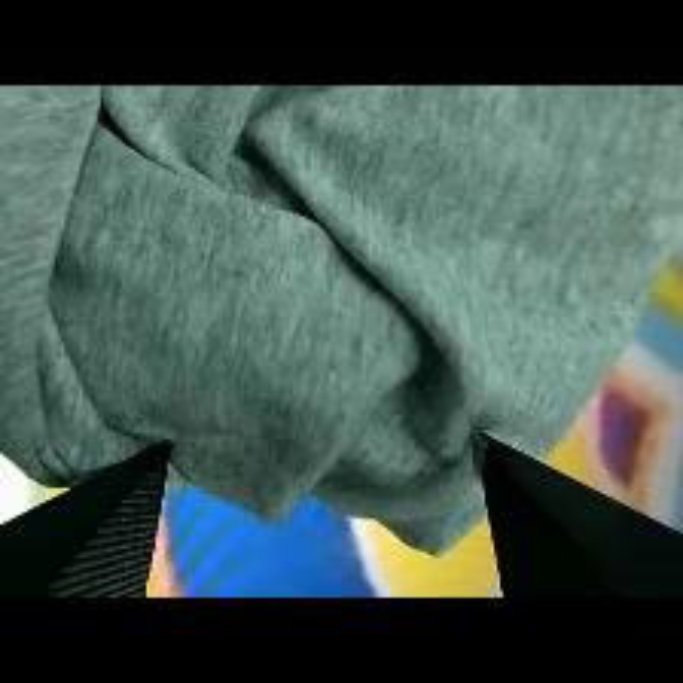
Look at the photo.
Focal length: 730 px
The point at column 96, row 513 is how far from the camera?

12.2 centimeters.

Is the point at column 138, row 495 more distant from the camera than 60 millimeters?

Yes.

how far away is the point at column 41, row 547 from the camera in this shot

10.8 centimeters.

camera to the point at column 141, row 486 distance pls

13.8 centimeters.

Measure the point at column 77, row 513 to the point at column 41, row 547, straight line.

1.3 centimeters.

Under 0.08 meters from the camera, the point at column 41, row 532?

No.

